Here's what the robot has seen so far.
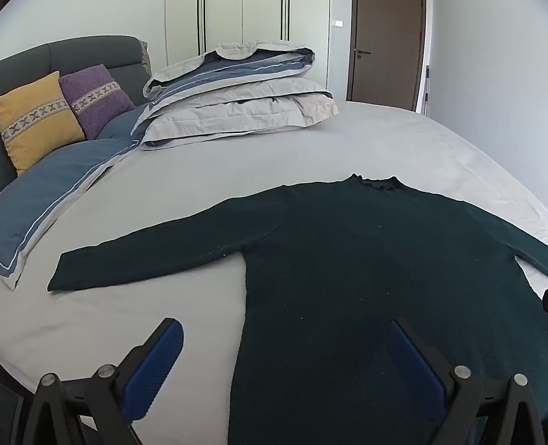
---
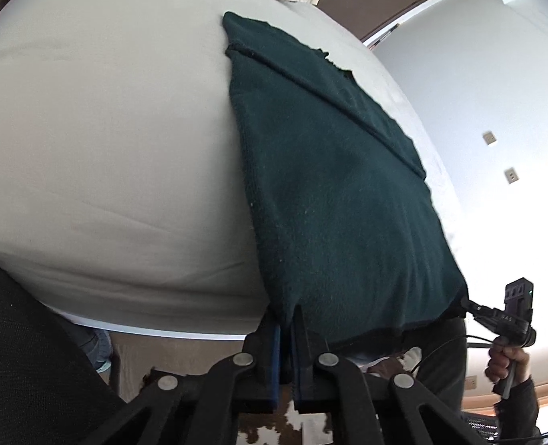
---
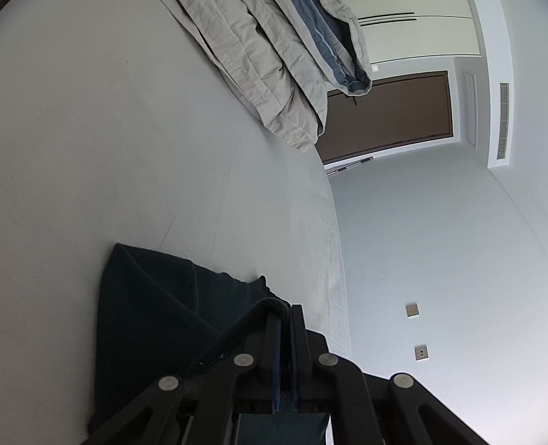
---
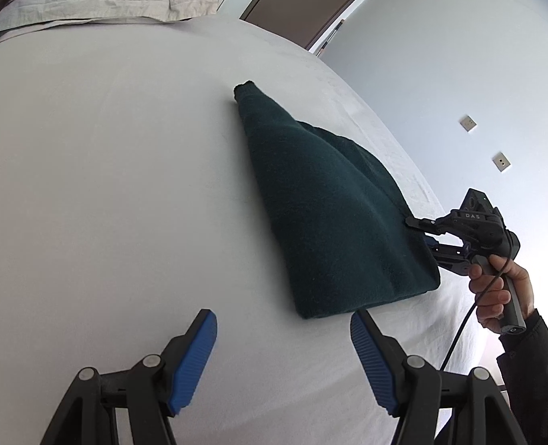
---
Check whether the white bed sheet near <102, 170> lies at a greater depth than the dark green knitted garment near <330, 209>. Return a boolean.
false
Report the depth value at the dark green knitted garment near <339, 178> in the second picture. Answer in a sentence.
The camera is 23.2 cm from the dark green knitted garment near <339, 178> in the second picture.
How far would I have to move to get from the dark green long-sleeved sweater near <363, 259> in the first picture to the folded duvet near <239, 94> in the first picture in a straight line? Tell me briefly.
72.7 cm or so.
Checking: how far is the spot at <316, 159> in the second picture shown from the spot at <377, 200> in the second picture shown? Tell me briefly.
8.9 cm or so.
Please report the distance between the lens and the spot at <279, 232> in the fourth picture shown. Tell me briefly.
Somewhere near 20.6 cm.
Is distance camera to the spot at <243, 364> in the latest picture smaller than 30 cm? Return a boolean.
true
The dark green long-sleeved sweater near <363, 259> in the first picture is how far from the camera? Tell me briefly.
Looks like 30.8 cm.
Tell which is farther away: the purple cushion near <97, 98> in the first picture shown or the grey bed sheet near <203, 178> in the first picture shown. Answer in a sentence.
The purple cushion is the more distant one.
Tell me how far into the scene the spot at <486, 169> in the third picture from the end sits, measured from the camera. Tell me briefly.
About 119.0 cm.
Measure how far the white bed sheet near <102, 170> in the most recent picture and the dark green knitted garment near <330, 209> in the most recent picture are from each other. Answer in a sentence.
I get 19.8 cm.
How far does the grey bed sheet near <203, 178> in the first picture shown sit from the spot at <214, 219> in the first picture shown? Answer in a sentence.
The distance is about 19.2 cm.
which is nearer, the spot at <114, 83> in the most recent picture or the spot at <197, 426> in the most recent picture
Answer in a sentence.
The spot at <197, 426> in the most recent picture sits closer.
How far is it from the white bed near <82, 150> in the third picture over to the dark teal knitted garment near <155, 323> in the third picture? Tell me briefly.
Somewhere around 15.6 cm.
